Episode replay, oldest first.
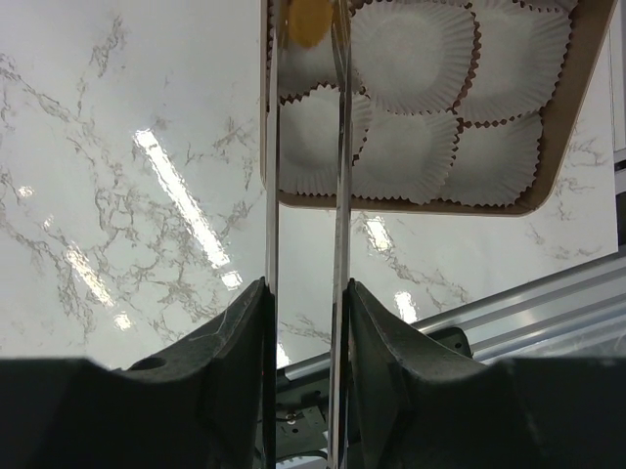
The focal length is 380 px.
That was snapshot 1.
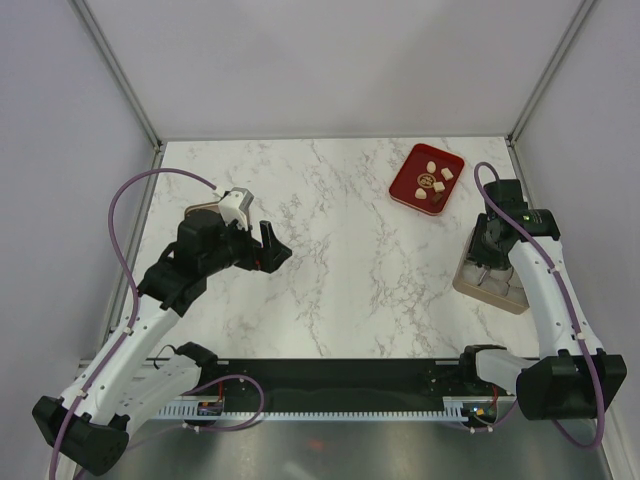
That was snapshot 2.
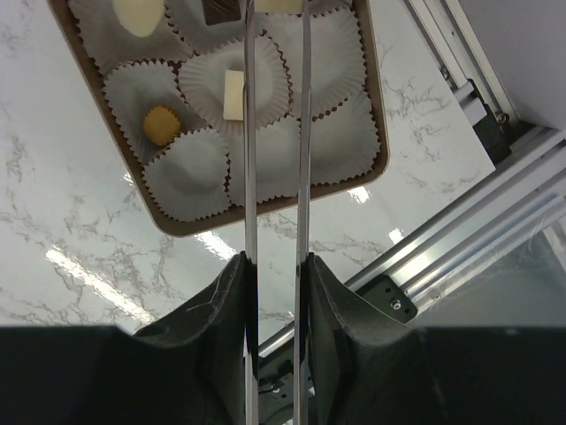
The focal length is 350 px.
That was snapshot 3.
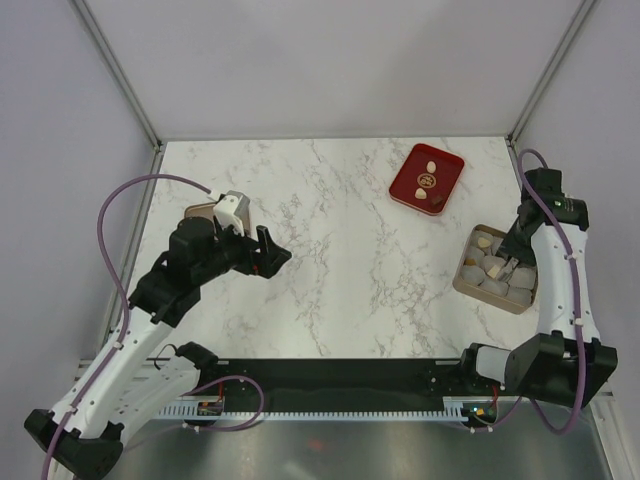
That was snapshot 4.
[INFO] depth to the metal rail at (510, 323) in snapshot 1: 35.6 cm
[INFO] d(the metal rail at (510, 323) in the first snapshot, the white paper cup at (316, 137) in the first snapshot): 25.4 cm
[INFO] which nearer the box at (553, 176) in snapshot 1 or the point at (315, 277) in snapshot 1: The box at (553, 176) in snapshot 1
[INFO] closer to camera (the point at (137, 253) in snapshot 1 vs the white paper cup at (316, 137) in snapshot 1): The white paper cup at (316, 137) in snapshot 1
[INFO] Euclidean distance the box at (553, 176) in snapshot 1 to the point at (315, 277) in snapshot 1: 18.7 cm
